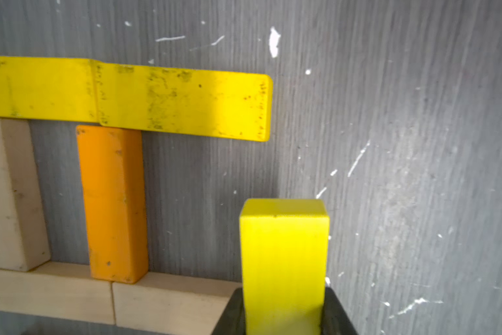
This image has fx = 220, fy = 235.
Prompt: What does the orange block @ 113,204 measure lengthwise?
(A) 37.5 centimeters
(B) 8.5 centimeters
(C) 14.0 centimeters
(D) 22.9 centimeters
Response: B

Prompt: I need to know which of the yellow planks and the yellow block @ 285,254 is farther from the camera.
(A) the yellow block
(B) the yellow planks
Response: B

